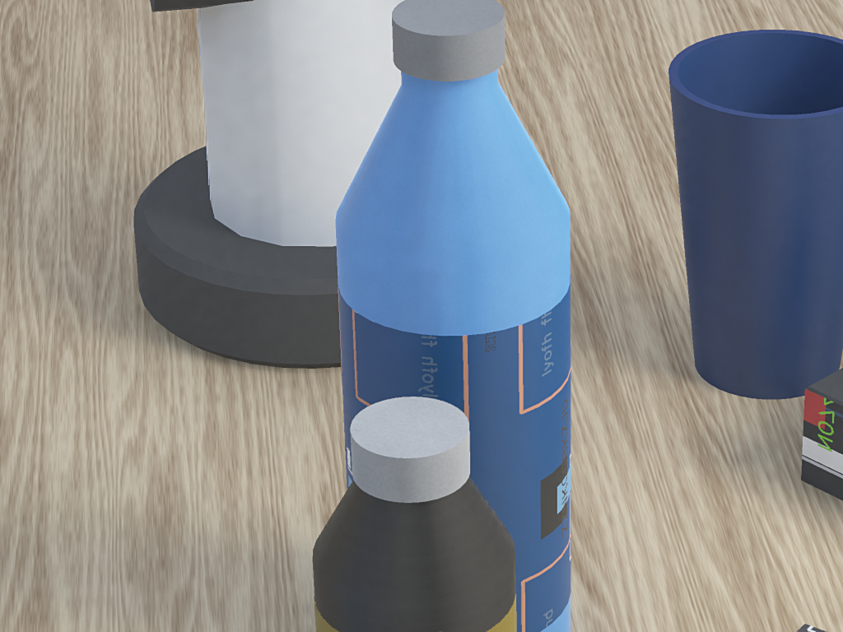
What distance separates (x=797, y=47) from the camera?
985mm

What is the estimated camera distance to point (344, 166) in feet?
3.298

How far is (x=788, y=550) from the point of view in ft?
2.978

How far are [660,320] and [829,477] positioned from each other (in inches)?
4.94

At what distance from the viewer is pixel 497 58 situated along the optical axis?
777mm

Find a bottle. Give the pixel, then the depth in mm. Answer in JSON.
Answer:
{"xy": [467, 283], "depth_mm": 782}

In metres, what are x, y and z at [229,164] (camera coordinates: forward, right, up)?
(1.017, -0.067, 0.053)

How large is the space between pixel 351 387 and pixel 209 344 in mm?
207

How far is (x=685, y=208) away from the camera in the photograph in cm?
97.1

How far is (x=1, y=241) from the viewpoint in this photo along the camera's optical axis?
110.4 centimetres

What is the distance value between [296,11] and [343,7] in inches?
0.62

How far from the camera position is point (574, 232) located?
3.604 ft

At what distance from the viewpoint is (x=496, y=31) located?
0.773 meters

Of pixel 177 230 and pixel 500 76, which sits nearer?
pixel 177 230

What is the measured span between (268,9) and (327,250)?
90 millimetres

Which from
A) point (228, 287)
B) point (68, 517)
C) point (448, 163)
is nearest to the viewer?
point (448, 163)

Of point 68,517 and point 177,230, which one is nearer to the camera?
point 68,517

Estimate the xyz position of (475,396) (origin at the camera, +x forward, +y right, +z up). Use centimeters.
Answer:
(79.9, 1.5, -2.2)
